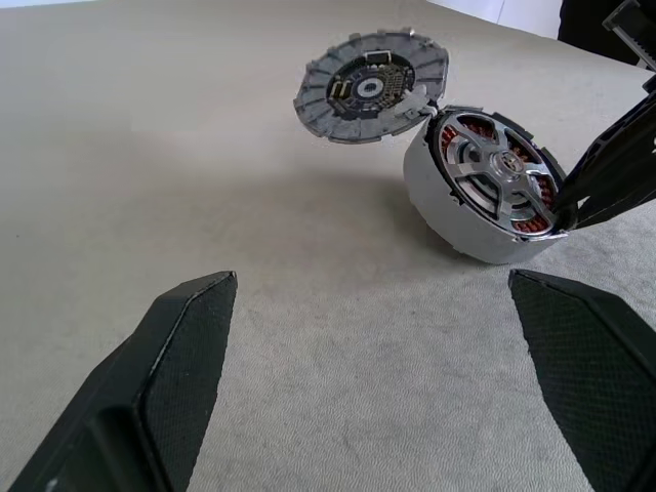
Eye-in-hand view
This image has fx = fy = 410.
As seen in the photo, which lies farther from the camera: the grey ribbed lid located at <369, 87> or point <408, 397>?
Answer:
the grey ribbed lid located at <369, 87>
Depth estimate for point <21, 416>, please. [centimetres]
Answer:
about 14.7 centimetres
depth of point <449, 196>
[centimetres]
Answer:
about 19.6 centimetres
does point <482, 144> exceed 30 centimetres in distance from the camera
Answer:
no
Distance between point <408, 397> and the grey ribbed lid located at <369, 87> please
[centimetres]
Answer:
about 15.8 centimetres
